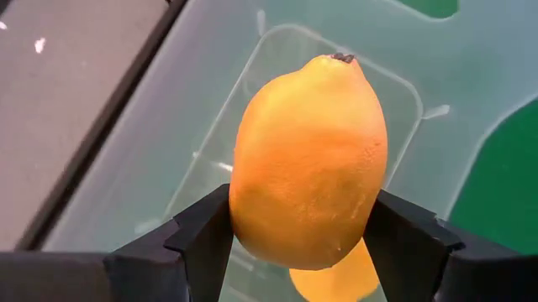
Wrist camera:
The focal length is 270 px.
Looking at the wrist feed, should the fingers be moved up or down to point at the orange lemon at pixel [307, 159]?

up

